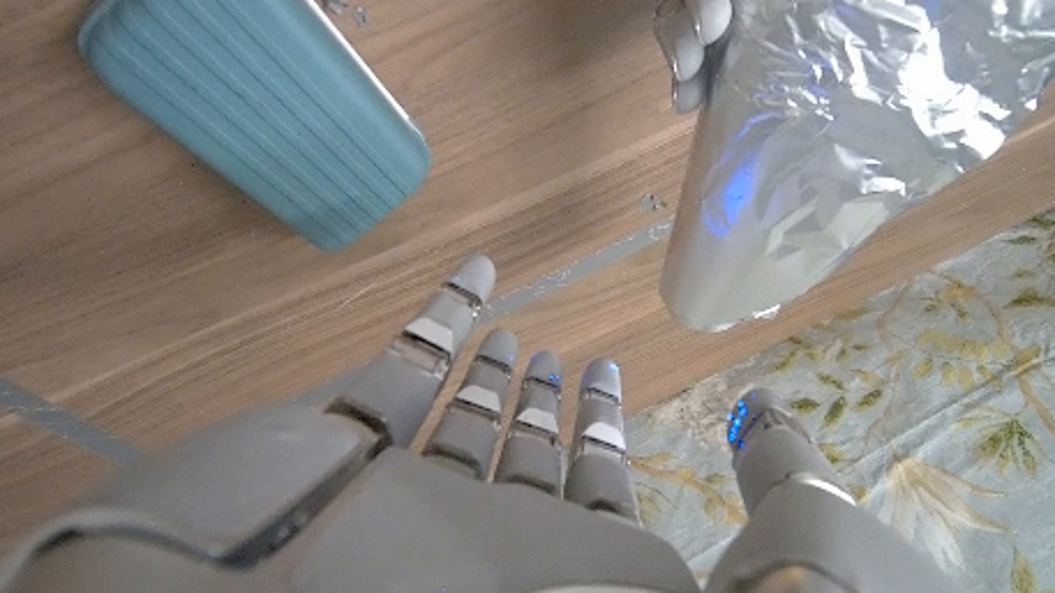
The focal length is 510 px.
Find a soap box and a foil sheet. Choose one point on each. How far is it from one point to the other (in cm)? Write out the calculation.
Soap box: at (259, 84), depth ~ 20.2 cm
Foil sheet: at (862, 93), depth ~ 18.2 cm
Gap across the image ~ 22.7 cm
Depth gap = 20.2 - 18.2 = 2.0 cm
Straight-line distance = sqrt(gap across the image**2 + depth gap**2) = sqrt(22.7**2 + 2.0**2) = 22.8 cm
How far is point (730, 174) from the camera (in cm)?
20.6
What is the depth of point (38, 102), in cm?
21.7
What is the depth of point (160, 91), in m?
0.192
